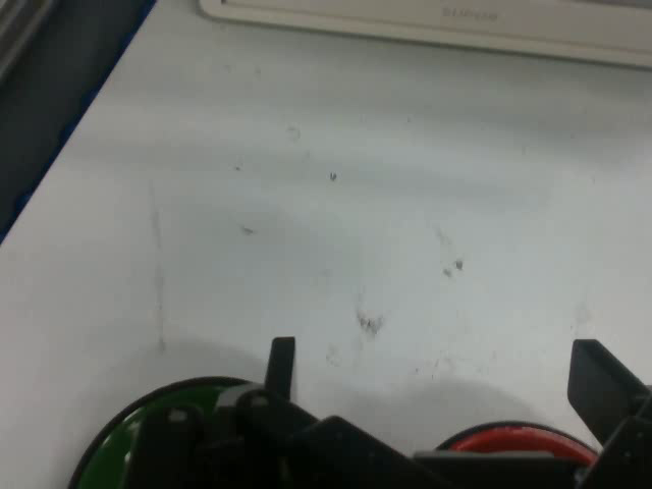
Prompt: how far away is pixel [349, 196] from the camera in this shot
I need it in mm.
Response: Around 491 millimetres.

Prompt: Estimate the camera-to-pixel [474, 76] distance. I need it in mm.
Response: Around 549 millimetres.

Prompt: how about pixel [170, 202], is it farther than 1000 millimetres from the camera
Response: No.

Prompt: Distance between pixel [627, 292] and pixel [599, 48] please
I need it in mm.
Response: Around 205 millimetres.

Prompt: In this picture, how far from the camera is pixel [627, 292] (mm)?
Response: Around 478 millimetres.

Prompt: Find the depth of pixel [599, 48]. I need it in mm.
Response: Around 518 millimetres.

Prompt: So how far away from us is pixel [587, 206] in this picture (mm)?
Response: Around 506 millimetres.

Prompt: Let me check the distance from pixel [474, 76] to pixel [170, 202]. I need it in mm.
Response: Around 286 millimetres.

